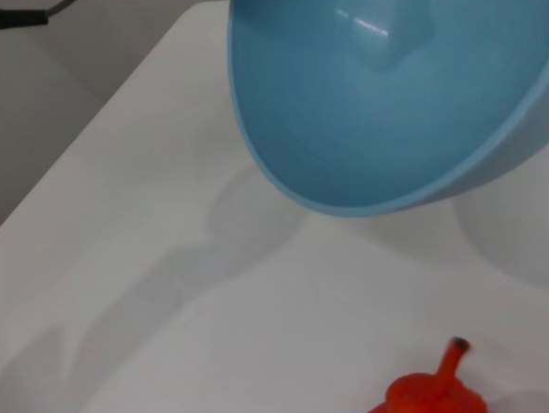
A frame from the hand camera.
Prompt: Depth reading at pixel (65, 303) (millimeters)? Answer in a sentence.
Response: The distance from the camera to pixel (65, 303) is 464 mm.

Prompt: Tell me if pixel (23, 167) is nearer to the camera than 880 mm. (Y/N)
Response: N

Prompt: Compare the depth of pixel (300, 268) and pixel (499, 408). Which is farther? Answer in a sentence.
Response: Of pixel (300, 268) and pixel (499, 408), the camera is farther from pixel (300, 268).

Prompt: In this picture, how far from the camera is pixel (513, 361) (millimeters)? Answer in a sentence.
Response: Measured from the camera, pixel (513, 361) is 249 mm away.

